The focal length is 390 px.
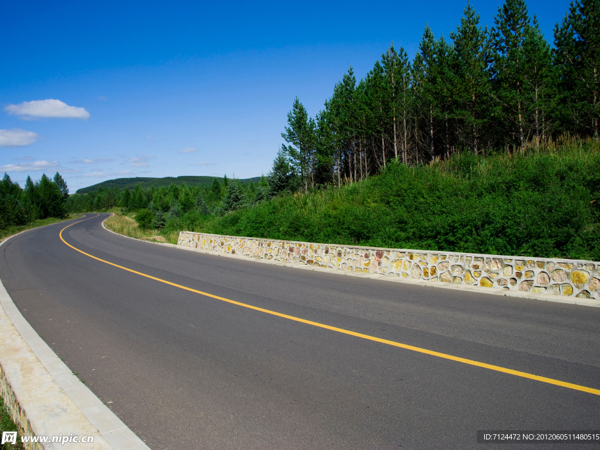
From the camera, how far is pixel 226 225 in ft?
72.7

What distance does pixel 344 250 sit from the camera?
40.7 feet

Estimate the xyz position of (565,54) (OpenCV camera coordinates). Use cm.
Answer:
(1559, -1002, 2320)

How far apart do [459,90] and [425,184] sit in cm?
1639

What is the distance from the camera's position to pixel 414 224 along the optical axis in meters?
12.6

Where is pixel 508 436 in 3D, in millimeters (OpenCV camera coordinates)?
(1772, 1796, 3343)

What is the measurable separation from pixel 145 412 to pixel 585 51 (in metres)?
27.3

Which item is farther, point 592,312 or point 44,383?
point 592,312

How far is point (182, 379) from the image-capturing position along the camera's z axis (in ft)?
15.4

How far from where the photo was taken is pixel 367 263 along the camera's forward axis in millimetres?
11679

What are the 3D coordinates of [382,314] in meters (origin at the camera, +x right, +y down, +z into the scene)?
(1.50, 1.63, 7.12)

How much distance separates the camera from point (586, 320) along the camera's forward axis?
6410mm

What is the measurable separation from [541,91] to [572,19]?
158 inches

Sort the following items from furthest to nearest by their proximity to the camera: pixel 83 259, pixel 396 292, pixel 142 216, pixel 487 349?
pixel 142 216
pixel 83 259
pixel 396 292
pixel 487 349

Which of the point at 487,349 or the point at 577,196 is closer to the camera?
the point at 487,349

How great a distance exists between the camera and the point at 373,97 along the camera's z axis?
1296 inches

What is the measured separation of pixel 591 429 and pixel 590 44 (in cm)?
2504

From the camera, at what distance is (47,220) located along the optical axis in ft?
219

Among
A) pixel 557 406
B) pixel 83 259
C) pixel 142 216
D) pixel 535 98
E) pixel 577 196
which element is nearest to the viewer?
pixel 557 406

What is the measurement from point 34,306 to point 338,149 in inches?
1363

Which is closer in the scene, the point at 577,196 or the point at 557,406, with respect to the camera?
the point at 557,406

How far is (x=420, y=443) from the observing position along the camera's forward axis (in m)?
3.26

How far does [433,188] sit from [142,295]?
34.4 ft
